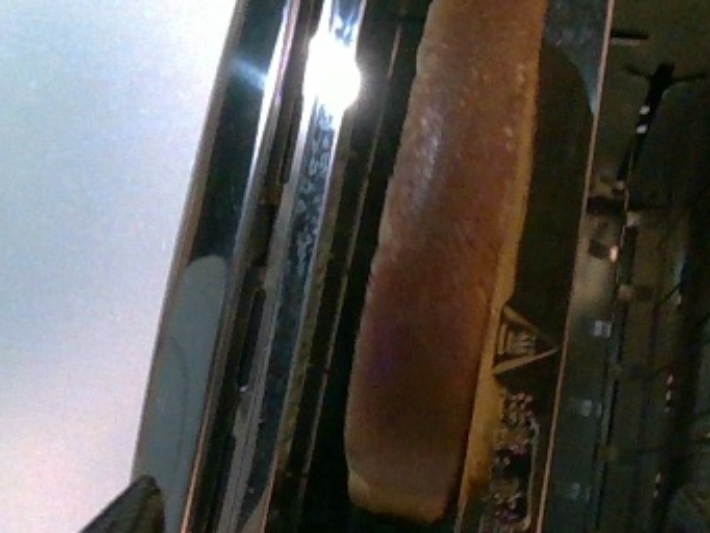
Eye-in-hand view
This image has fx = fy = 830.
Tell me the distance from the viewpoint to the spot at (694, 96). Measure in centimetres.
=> Approximately 20.3 centimetres.
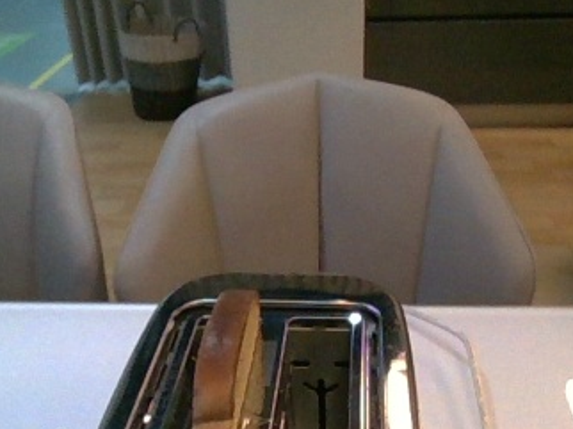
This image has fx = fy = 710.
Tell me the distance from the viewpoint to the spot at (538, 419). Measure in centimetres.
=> Approximately 58.5 centimetres.
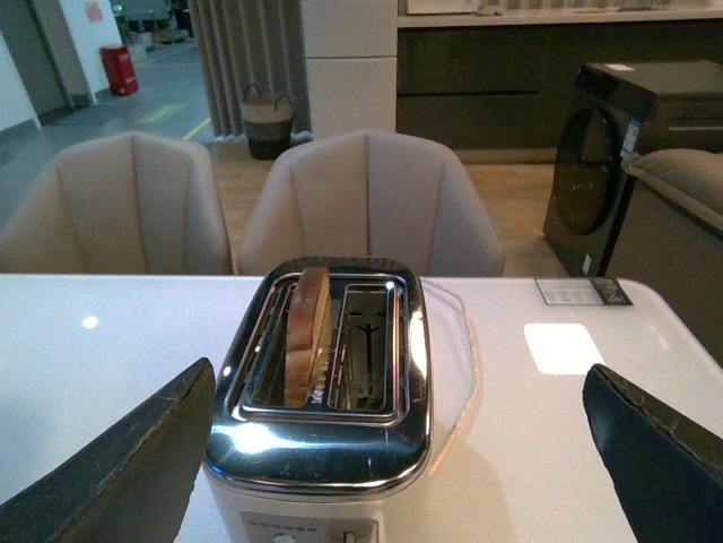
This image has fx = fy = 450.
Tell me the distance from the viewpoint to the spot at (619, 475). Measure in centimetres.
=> Approximately 8.8 centimetres.
